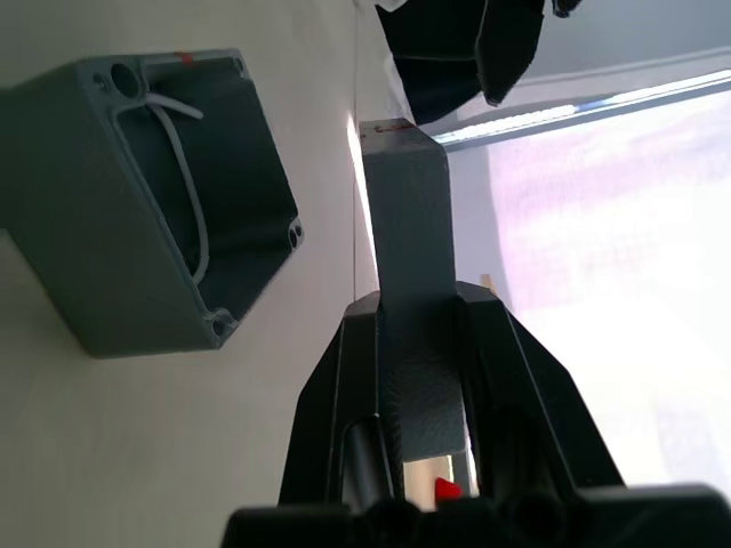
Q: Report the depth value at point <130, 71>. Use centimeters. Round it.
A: 10
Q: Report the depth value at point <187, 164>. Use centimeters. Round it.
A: 17
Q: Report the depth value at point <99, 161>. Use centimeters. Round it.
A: 9
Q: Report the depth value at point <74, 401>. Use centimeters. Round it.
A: 12
